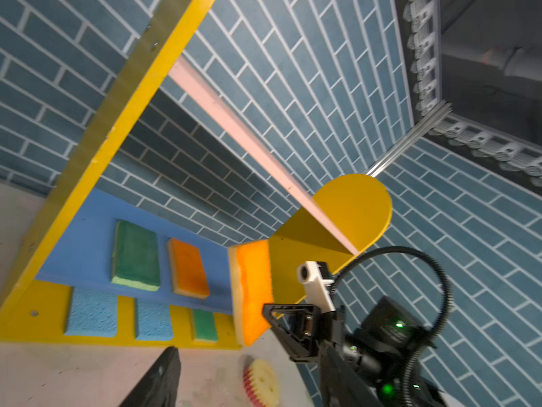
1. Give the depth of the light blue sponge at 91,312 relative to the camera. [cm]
35.3 cm
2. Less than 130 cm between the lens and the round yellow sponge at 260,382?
Yes
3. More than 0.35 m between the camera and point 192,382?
Yes
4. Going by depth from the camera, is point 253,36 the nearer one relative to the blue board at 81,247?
No
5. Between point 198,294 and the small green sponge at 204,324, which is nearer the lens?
Point 198,294
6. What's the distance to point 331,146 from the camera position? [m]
0.810 m
